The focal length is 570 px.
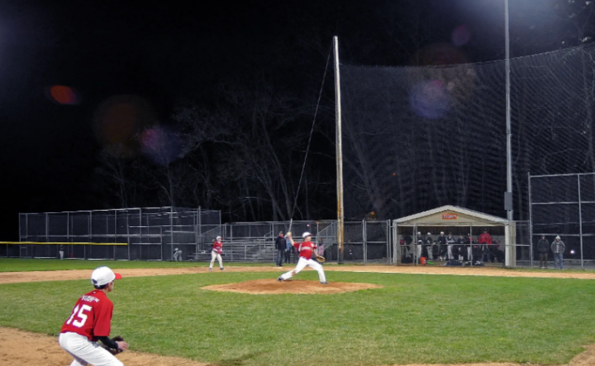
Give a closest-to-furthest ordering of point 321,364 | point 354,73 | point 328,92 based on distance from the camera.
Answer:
point 321,364
point 354,73
point 328,92

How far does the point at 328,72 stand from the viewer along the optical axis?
4088cm

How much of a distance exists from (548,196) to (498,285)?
10812mm

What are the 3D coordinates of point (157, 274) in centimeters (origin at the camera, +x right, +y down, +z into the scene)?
(-568, 375, 2342)

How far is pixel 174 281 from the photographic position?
65.3 ft

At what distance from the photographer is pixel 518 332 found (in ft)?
29.4

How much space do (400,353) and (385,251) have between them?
24.4 meters

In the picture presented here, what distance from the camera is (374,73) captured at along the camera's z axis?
3154cm

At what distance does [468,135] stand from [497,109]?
218 cm

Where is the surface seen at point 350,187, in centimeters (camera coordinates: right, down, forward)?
(324, 25, 3424)

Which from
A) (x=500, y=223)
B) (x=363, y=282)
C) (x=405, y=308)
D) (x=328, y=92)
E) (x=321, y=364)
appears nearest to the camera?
(x=321, y=364)

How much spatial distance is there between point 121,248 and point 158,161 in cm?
1184

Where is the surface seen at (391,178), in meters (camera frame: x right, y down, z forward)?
(5.52, -0.27, 33.01)

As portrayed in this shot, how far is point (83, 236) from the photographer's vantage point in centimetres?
3854

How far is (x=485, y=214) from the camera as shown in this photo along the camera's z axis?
26.1 m

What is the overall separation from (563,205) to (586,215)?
3.61ft

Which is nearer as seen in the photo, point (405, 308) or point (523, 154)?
point (405, 308)

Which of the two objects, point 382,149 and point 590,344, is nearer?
point 590,344

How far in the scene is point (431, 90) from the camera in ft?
100

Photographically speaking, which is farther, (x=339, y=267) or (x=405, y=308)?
(x=339, y=267)

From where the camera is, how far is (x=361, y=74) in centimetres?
3168

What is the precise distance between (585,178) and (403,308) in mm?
16753

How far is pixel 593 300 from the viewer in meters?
12.8
